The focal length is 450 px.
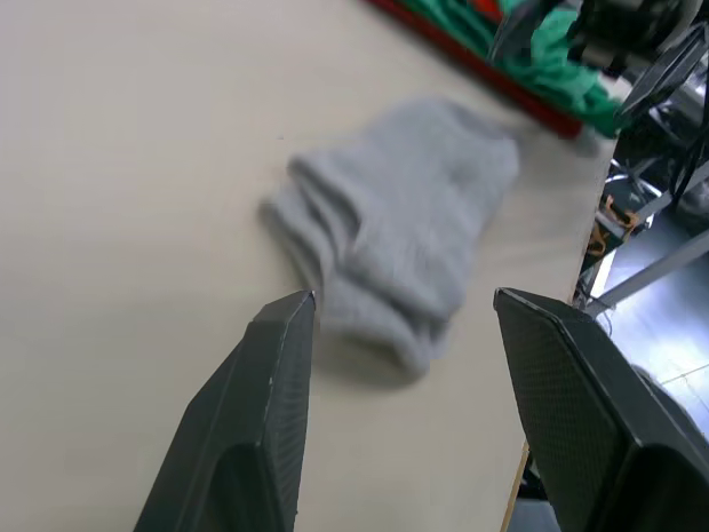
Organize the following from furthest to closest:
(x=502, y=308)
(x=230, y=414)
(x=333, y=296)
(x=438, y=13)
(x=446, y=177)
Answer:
(x=438, y=13), (x=446, y=177), (x=333, y=296), (x=502, y=308), (x=230, y=414)

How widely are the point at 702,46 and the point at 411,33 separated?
21.1cm

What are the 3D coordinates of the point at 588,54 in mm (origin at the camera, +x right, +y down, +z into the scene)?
(143, -130, 276)

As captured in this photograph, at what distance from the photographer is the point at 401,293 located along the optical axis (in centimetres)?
16.1

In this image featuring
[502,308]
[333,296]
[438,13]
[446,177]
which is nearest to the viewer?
[502,308]

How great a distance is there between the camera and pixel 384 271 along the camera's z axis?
16.3 cm

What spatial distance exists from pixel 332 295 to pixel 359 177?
6.4 cm

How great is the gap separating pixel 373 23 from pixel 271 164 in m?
0.229

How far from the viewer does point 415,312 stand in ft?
0.535

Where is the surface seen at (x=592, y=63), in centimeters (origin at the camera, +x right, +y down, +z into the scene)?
(14.8, -12.5, 27.9)

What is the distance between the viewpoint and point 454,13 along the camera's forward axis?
35.5 centimetres

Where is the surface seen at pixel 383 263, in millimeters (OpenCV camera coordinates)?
(10, -1, 165)

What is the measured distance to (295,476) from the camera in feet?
0.232

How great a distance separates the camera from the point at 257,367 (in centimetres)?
6.7

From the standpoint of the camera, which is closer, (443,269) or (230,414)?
(230,414)

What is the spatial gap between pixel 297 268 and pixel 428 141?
0.381ft

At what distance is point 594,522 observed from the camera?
6.1cm

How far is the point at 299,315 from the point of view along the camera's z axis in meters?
0.084

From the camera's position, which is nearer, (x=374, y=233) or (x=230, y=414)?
(x=230, y=414)

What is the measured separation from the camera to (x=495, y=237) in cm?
25.2

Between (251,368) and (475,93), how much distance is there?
0.359 meters

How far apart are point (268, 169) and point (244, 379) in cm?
14.5

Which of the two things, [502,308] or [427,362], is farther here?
[427,362]
